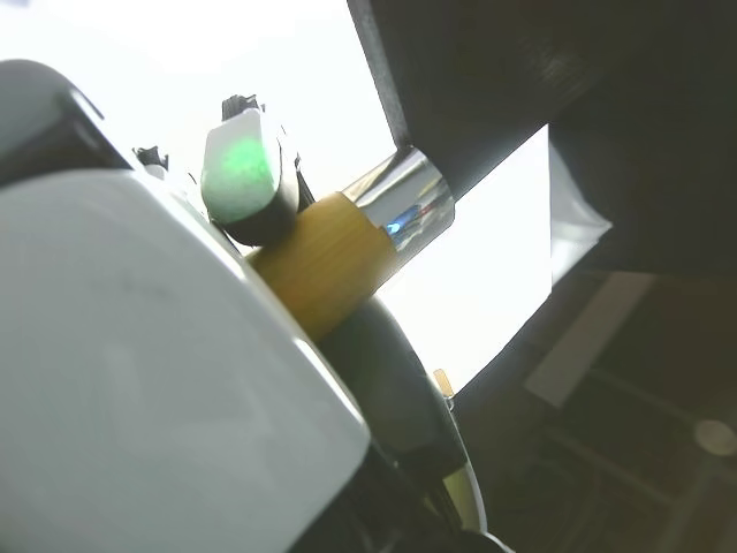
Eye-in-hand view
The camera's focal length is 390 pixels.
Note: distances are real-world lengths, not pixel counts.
What's the straight distance from pixel (534,376) over to pixel (641,399)? No need to be exact. Tell me briefly. Answer: 0.6 metres or so.
Is it pixel (506,371) or pixel (563,251) that's closer to the camera? Tell me briefly. Answer: Looks like pixel (563,251).
Which one is more distant from the lens: pixel (500,265) or pixel (556,406)? Tell me briefly. Answer: Pixel (556,406) is further.
what depth is pixel (534,376) at
No need to be exact. Tell me briefly. Answer: The depth is 2.1 metres.
How far away does pixel (654,411) sit from the point where this was shot? No need to be exact. Tell me briefly. Answer: About 2.0 metres.
